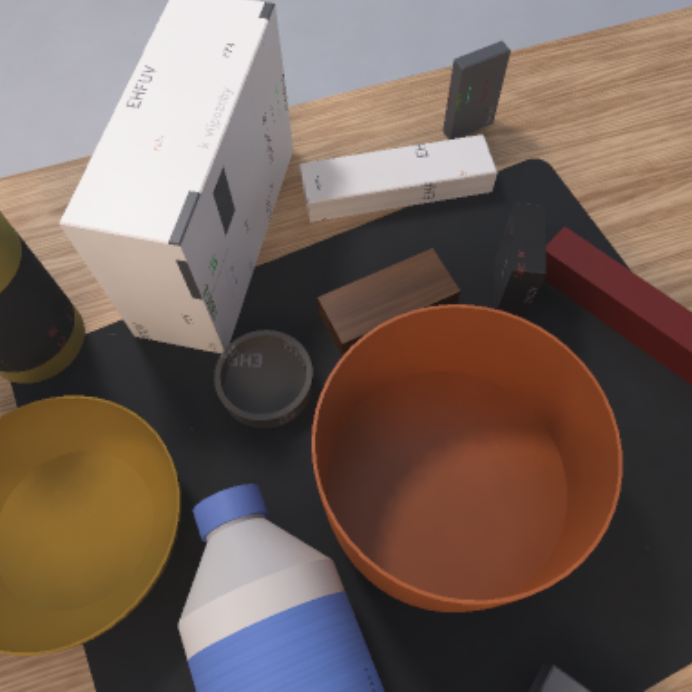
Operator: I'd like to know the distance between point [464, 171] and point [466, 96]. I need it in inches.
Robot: 2
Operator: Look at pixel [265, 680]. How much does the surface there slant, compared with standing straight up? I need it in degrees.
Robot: 83
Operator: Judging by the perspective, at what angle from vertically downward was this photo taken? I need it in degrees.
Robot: 26
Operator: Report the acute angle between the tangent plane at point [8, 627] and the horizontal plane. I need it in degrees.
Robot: 50
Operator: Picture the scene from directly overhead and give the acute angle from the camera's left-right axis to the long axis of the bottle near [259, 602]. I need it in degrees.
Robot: 68
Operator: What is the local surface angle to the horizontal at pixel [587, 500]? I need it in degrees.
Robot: 88
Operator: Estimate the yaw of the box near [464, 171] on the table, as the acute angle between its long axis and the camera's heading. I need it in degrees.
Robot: 81
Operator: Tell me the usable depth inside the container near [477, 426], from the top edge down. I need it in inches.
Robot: 3
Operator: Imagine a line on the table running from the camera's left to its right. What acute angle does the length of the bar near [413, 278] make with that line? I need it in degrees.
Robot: 26
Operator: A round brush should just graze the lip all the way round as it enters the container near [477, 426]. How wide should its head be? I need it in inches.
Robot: 5
